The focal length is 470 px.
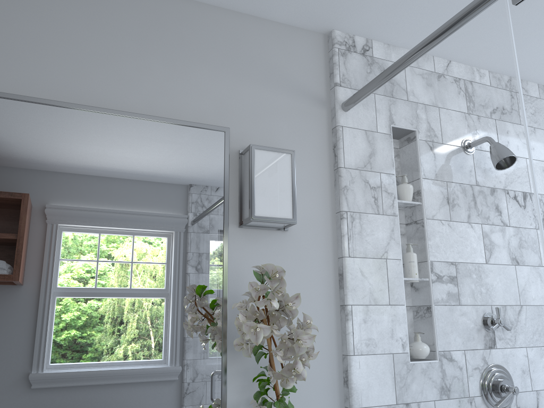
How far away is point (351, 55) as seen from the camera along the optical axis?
1841mm

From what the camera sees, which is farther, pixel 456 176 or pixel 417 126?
pixel 417 126

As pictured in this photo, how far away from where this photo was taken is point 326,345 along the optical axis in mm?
1562

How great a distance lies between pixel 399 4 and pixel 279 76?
0.50m

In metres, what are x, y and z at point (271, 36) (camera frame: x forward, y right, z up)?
(1.76, 0.00, 0.62)

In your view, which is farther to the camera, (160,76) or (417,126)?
(417,126)

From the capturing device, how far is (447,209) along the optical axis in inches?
188

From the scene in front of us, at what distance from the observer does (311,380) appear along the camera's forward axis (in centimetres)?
151

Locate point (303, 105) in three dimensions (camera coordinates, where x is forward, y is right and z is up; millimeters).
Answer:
(1744, 117, 363)

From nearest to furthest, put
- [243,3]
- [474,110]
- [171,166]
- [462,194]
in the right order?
[171,166]
[243,3]
[462,194]
[474,110]

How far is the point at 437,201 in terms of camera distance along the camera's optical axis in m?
4.86

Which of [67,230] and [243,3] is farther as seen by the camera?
[243,3]

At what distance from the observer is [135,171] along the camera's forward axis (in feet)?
4.63

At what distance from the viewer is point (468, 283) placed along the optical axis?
4.30 meters

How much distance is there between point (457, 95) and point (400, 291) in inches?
92.5

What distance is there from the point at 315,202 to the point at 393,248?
335 centimetres

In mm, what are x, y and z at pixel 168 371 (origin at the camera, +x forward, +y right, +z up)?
(1320, -290, -470)

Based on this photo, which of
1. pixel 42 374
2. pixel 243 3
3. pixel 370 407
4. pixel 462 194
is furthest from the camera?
pixel 462 194

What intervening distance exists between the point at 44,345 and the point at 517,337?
3.81m

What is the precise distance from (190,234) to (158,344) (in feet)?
1.08

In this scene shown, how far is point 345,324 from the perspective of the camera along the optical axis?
1.58m

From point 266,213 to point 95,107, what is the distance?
604 mm

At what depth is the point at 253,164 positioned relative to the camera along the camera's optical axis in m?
1.50
